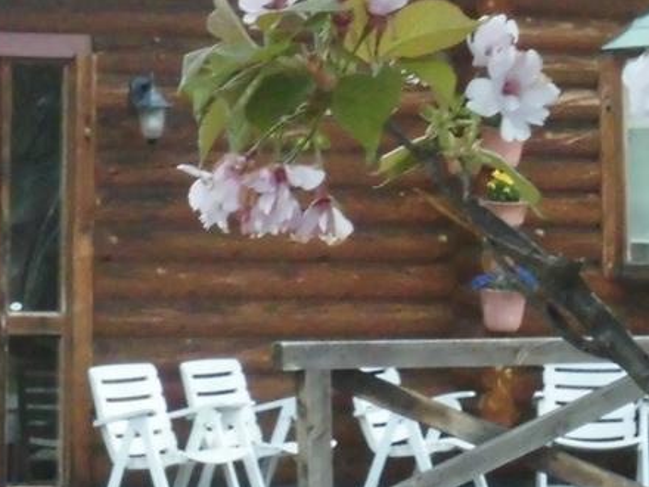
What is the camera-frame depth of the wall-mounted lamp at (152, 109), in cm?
1070.3
